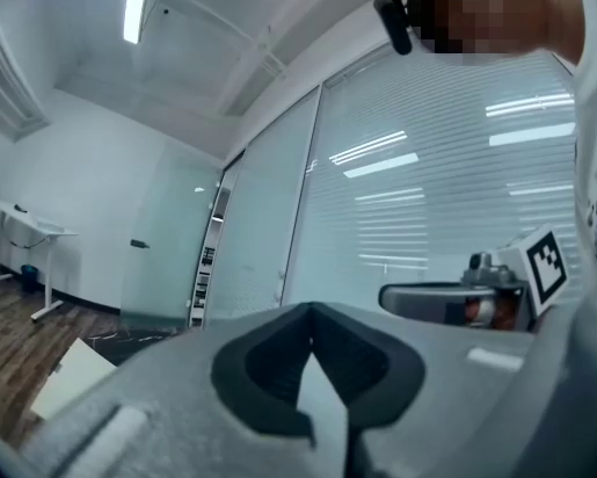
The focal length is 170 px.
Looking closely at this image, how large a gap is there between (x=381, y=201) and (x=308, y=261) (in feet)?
1.147

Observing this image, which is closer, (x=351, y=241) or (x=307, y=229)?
(x=351, y=241)

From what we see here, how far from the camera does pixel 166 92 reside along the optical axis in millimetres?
1854

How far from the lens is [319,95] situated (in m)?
0.901

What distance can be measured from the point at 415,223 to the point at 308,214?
1.394 ft

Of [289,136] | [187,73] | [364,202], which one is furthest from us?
[187,73]

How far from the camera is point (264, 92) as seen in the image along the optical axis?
81.33 inches

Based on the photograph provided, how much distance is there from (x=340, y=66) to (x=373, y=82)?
37.0 cm

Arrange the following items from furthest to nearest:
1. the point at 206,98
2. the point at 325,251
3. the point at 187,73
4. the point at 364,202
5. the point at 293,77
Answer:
the point at 206,98 > the point at 187,73 > the point at 293,77 > the point at 325,251 > the point at 364,202

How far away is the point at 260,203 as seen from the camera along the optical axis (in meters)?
1.120

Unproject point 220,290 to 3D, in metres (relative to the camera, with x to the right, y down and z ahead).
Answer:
(-0.604, 0.412, 1.302)

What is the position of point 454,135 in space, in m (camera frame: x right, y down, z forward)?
(0.473, -0.299, 0.360)

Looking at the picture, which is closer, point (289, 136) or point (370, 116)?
point (370, 116)

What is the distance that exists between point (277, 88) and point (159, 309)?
123.29 inches

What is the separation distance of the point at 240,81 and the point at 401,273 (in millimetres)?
2950

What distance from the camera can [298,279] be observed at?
704 mm

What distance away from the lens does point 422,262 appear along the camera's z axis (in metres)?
0.403

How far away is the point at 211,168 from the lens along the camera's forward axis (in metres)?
2.365

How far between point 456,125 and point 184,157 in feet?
9.270

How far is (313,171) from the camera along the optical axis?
788mm

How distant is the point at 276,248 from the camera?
0.851 meters

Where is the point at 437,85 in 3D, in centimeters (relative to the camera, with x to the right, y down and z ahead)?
(52.2, -55.8, 39.4)

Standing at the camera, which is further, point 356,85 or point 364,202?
point 356,85
